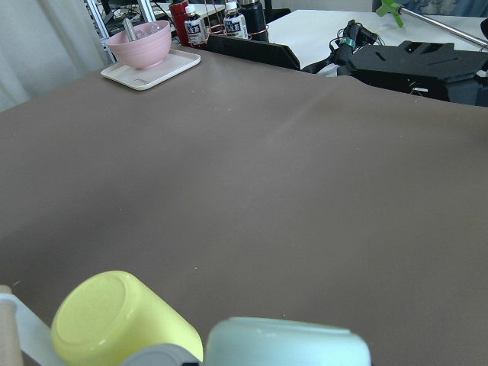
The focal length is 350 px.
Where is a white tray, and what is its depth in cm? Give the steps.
Pixel: (178, 61)
Edges: (113, 80), (200, 59)
Size in pixels = √((200 − 113)² + (80 − 59)²) = 89 px
Actual size ≈ 26.5 cm
Depth = focal length × actual size ÷ size in pixels = 350 × 26.5 ÷ 89 = 104.2 cm
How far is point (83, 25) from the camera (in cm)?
160.6
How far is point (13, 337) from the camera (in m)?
0.186
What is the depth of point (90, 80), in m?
1.124
